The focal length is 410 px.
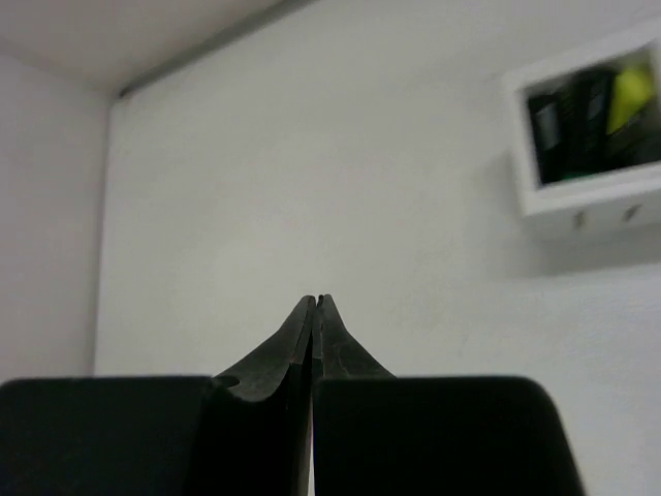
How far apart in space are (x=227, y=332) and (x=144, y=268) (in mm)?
218

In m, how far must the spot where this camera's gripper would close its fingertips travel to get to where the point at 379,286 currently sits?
0.308

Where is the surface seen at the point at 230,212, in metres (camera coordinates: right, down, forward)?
(-0.145, -0.055, 0.583)

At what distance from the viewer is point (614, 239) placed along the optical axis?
344mm

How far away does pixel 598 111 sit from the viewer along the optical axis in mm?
271

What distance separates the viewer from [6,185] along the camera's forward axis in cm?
66.6

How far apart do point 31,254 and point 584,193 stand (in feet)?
2.612

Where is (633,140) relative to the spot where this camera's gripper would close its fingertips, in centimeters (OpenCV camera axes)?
(19.7, -9.0, 10.8)

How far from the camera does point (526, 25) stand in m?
0.402

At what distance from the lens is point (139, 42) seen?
0.657 m

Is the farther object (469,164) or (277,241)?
(277,241)

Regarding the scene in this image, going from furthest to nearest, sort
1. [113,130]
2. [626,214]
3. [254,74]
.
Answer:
[113,130], [254,74], [626,214]

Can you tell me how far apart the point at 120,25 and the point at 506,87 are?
605 mm

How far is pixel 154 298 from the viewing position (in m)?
0.649

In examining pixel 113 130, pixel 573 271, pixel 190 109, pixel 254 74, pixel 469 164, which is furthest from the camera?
pixel 113 130

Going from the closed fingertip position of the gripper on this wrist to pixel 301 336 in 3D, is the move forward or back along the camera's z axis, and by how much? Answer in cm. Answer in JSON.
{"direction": "back", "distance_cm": 4.8}

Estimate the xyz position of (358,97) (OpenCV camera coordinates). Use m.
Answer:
(0.032, -0.186, 0.494)

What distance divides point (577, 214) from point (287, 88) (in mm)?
409

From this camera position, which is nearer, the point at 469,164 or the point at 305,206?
the point at 469,164

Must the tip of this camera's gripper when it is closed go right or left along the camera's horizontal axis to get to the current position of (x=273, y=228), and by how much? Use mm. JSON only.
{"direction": "left", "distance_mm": 73}

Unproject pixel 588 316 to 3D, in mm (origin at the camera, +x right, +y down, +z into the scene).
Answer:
(219, 56, 347)

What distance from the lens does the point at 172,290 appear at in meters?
0.628

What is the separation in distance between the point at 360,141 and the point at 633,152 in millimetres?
287

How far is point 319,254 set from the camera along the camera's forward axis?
49.6cm

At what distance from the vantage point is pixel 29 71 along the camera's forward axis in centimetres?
71.4

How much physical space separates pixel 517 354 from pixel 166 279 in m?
0.508

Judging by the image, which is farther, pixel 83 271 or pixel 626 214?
pixel 83 271
